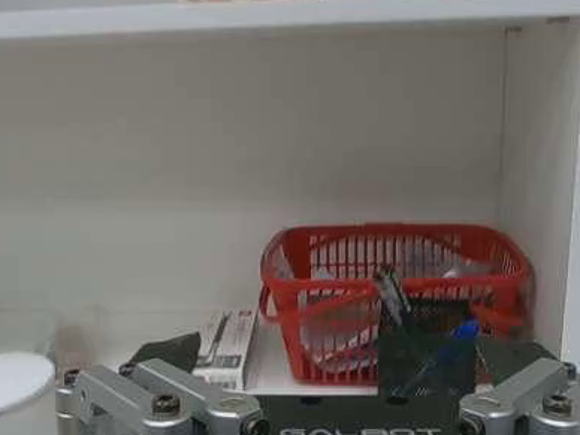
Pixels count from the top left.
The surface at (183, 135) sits 677 mm from the camera.
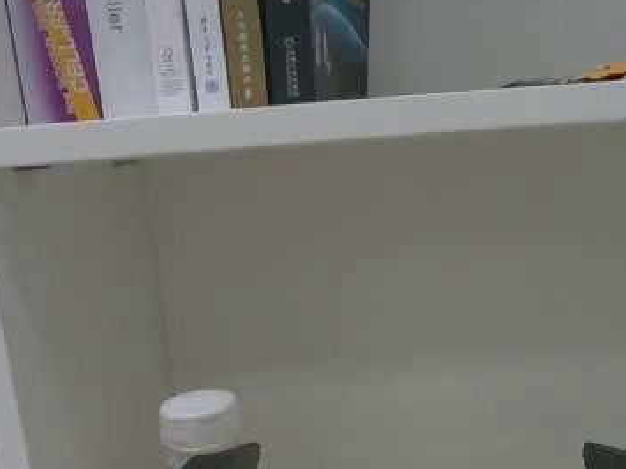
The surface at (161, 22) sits 384 mm from the camera.
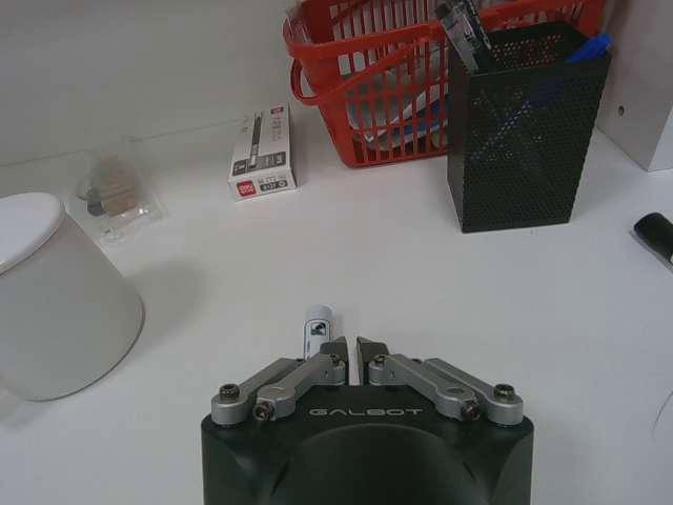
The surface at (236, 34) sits 442 mm from the camera.
